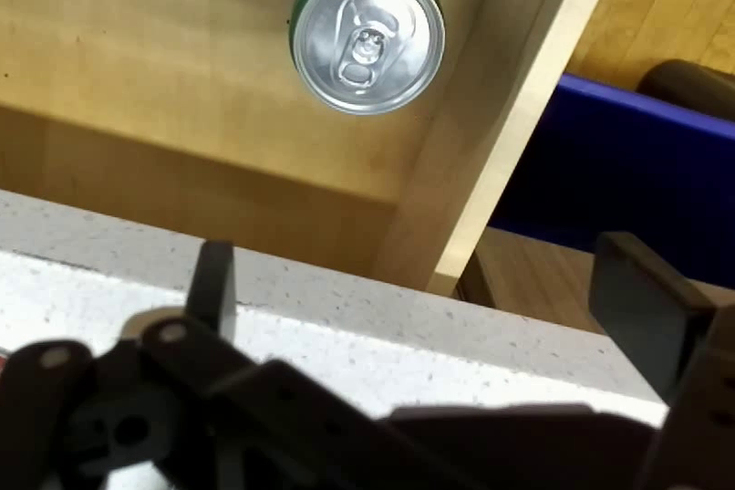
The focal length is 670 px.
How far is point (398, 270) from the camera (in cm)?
34.9
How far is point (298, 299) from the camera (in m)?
0.242
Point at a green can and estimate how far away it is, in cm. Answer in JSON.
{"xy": [366, 15], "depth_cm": 22.7}
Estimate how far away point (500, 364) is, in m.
0.242
